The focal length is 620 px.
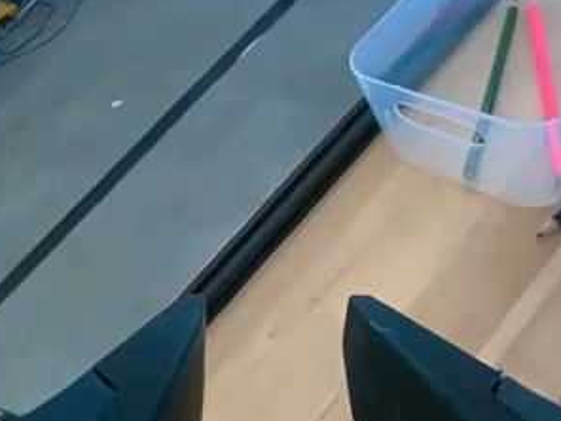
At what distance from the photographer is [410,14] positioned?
1.390 ft

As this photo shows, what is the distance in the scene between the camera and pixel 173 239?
171.3 cm

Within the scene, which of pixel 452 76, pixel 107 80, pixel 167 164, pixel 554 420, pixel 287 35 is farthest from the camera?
pixel 107 80

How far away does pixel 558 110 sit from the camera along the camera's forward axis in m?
0.422

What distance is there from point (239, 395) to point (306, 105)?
61.76 inches

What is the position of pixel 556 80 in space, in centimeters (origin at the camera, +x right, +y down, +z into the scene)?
(18.7, -8.9, 44.0)

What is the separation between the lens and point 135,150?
2.011 metres

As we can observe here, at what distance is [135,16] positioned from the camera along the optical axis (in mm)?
2545

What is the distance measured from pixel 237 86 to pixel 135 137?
0.385m

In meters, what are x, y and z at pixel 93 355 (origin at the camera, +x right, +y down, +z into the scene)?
(-0.488, 0.377, 1.553)

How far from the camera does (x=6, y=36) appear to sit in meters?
2.855

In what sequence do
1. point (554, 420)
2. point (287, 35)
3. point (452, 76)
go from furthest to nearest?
1. point (287, 35)
2. point (452, 76)
3. point (554, 420)

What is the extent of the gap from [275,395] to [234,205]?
136.4cm

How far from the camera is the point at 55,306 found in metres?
1.700

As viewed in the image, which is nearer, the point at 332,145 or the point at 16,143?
the point at 332,145

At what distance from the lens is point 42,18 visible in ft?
9.345

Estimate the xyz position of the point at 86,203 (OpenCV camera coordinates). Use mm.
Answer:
(-629, -21, 1932)

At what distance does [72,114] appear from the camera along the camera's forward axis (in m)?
2.259

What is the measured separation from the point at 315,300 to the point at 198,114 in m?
1.683

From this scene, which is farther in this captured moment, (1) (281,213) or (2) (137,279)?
(2) (137,279)

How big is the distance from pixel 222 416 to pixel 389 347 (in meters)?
0.308

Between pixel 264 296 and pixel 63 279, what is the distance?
1.494m

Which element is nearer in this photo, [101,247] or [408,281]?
[408,281]
